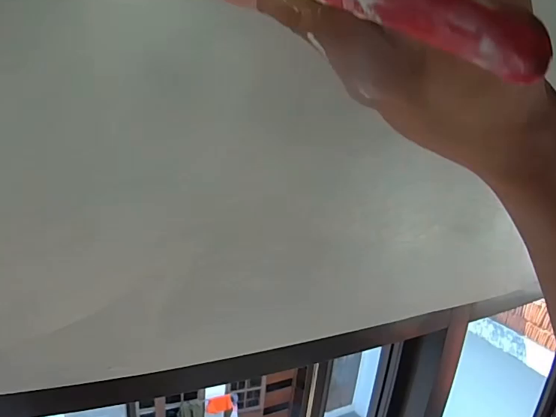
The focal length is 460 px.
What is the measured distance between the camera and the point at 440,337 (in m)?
0.501

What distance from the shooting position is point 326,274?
323 millimetres

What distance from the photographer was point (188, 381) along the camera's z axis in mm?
341

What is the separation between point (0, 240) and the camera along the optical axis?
209 millimetres
